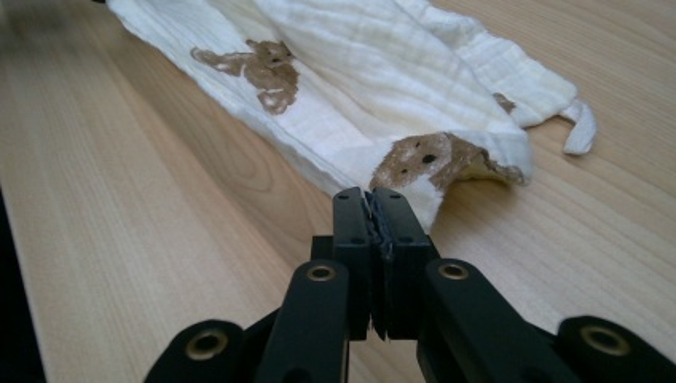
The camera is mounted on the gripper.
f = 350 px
How far does the camera sit from the surface at (464,280)?
Approximately 67 mm
Find the cloth and give the pixel.
(383,64)
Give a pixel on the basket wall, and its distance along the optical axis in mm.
Basket wall not found
Taking 90 mm as the threshold, is the surface at (673,195) beyond it from the camera?
Yes
